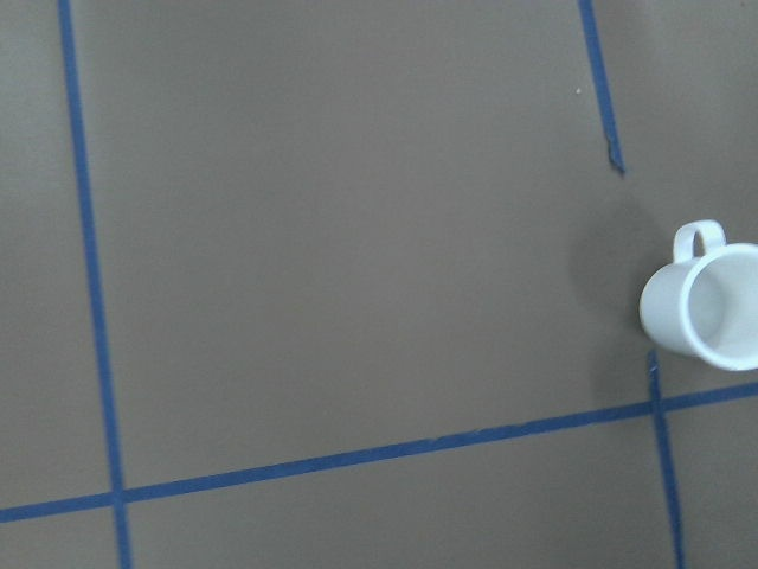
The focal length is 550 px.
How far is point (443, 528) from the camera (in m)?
0.396
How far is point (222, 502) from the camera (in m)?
0.398
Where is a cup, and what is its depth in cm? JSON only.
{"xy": [699, 305], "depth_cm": 39.8}
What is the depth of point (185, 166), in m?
0.411
